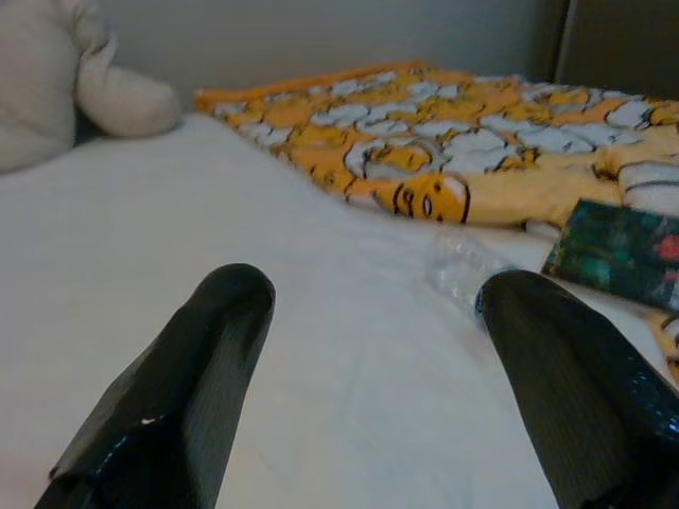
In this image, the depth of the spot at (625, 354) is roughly 0.067 m.
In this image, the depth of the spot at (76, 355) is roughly 0.407 m.
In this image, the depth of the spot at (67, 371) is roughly 0.390 m.
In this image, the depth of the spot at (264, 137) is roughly 0.892 m.
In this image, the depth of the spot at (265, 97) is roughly 1.168 m.
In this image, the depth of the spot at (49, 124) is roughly 0.884 m.
